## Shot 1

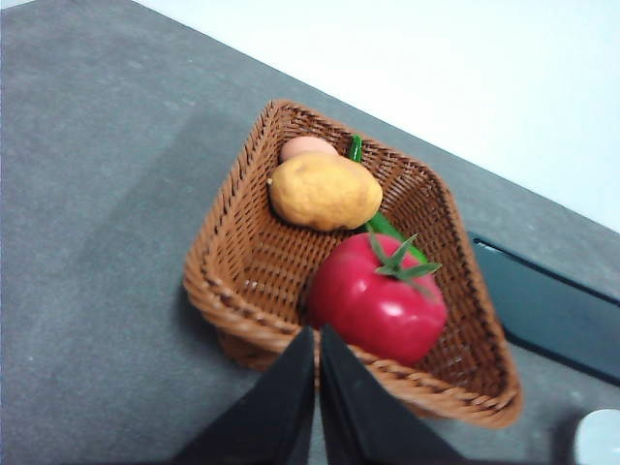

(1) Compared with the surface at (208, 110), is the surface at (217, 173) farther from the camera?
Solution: no
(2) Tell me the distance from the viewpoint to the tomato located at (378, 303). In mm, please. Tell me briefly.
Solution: Approximately 234 millimetres.
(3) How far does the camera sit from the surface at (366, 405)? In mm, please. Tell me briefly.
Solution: Somewhere near 81 millimetres.
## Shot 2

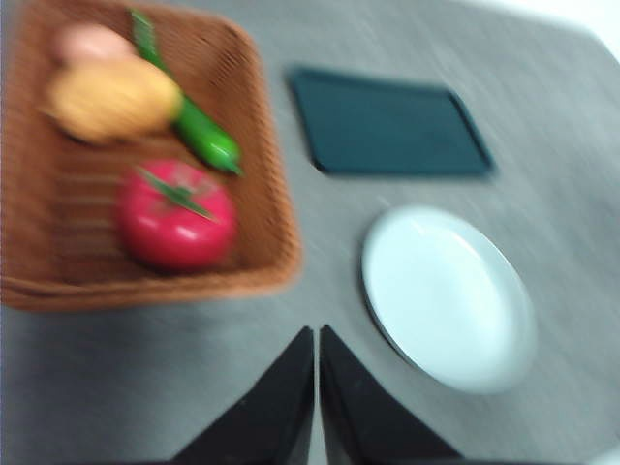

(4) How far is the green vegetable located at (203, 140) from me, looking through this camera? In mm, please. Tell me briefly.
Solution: About 374 millimetres.
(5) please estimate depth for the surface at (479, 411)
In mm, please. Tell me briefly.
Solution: Depth: 390 millimetres.
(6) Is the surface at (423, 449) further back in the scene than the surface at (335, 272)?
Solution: no
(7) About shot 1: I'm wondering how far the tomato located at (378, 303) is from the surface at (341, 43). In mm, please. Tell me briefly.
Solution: Approximately 533 millimetres.
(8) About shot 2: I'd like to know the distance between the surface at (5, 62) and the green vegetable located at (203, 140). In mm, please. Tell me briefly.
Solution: Close to 193 millimetres.
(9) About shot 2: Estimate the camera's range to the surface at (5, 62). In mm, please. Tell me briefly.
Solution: I'd estimate 386 millimetres.
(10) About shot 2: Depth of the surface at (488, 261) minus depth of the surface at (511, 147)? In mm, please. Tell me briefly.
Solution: Close to -153 millimetres.
